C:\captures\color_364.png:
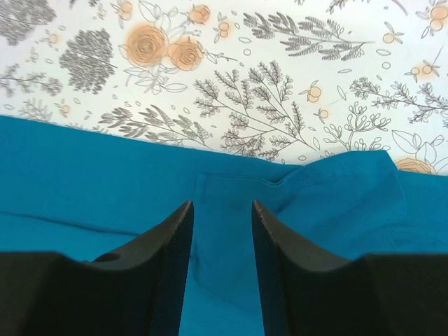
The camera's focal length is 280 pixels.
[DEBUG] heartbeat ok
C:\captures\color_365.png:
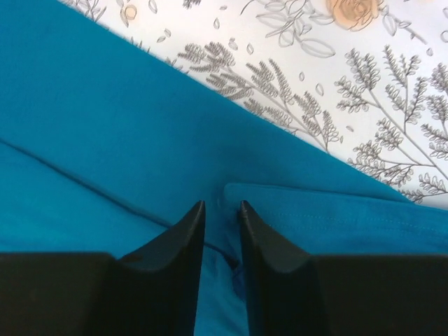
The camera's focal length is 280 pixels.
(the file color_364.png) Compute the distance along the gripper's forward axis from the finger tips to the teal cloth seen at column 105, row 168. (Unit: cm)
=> Roughly 8 centimeters
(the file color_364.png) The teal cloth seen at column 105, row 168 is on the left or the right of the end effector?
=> Left
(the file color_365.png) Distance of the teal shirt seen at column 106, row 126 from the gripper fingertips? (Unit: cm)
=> Roughly 9 centimeters
